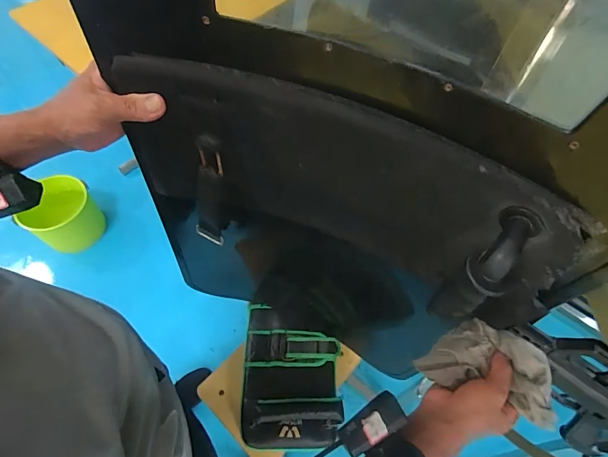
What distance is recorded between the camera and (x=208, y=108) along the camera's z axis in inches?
13.76

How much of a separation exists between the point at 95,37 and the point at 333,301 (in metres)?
0.63

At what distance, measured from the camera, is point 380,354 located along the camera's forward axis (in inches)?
29.77

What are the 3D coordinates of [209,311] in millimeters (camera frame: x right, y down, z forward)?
(-346, 304, 1325)

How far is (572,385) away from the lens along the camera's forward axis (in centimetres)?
56.2

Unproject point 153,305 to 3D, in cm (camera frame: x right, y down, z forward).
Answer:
(-54.9, 28.1, 132.0)

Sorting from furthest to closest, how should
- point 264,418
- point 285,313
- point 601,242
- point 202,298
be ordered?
point 202,298, point 285,313, point 264,418, point 601,242

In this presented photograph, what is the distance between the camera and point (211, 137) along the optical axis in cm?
37.4

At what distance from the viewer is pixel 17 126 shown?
341mm

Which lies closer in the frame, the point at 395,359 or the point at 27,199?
the point at 27,199

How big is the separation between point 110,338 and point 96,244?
124.2 centimetres

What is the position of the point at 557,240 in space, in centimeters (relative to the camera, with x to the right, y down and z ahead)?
(21.8, 1.0, 31.2)

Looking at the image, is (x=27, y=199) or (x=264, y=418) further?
(x=264, y=418)

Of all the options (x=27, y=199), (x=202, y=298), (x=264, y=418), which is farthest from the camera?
(x=202, y=298)

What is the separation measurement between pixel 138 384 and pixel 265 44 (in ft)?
1.13

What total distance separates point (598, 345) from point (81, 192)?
1693 millimetres

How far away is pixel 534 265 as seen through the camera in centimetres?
33.5

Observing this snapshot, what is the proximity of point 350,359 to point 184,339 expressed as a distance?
676 mm

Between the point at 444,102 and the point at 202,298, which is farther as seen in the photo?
the point at 202,298

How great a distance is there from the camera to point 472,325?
449mm

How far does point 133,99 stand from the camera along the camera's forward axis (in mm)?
341

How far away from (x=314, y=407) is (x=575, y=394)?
441mm

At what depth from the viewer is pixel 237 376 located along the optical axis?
0.83 meters
